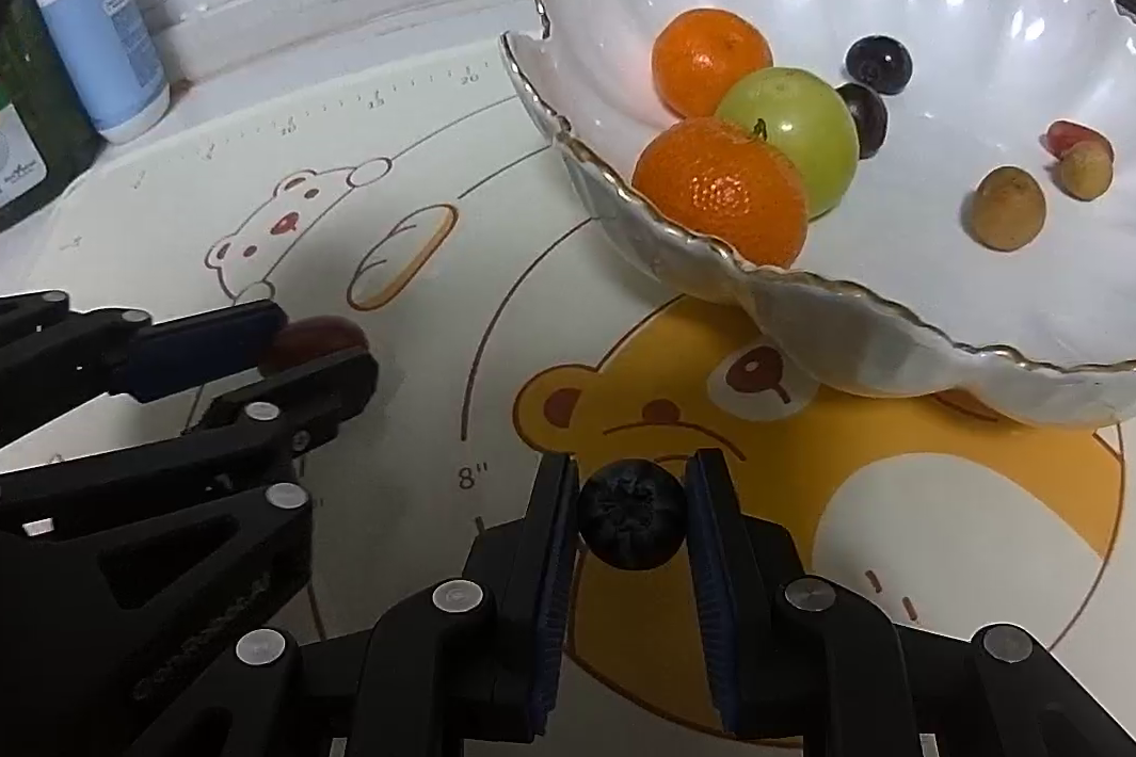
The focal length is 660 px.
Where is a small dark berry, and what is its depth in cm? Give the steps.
Location: (630, 513)
Endpoints: (632, 458), (632, 572)
Span in the image = 572 - 458 = 114 px
Real span ≈ 2.1 cm
Depth = focal length * real span / span in the image = 660 * 2.1 / 114 = 12.2 cm
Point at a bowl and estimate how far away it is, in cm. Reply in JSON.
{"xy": [992, 374], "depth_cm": 11.1}
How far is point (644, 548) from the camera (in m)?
0.113
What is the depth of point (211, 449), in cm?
10.0
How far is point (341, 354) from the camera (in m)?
0.157
